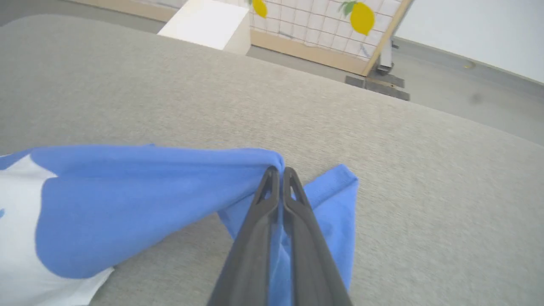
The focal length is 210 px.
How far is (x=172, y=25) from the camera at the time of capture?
66.9 centimetres

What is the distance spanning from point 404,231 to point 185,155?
221mm

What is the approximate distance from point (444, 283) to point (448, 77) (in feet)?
3.157

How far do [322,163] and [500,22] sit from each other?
948 mm

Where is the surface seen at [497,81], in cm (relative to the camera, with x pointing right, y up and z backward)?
(95.2, 29.9, -84.1)

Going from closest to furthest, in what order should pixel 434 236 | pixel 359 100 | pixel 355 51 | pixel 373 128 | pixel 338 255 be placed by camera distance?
pixel 338 255 → pixel 434 236 → pixel 373 128 → pixel 359 100 → pixel 355 51

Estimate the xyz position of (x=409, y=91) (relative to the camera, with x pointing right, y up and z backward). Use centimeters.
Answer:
(53.1, 23.6, -80.0)

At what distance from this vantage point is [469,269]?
7.86 inches

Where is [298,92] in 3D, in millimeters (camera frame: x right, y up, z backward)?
(36, 83, -291)

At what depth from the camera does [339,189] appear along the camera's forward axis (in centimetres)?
21.7

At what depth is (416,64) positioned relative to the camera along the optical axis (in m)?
0.867

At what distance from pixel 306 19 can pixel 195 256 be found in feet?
2.487

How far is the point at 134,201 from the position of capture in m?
0.147

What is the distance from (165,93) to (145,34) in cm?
14.6

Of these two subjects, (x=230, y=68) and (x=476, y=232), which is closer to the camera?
(x=476, y=232)

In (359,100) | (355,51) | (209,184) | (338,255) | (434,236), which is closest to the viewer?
(209,184)

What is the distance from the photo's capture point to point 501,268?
0.203 meters

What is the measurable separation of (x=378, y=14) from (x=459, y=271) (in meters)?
0.681

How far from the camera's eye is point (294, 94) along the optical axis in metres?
0.288

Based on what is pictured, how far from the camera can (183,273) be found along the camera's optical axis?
180 mm

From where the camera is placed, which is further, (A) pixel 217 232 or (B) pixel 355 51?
(B) pixel 355 51

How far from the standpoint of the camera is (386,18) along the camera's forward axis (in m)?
0.611

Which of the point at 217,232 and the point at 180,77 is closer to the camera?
the point at 217,232
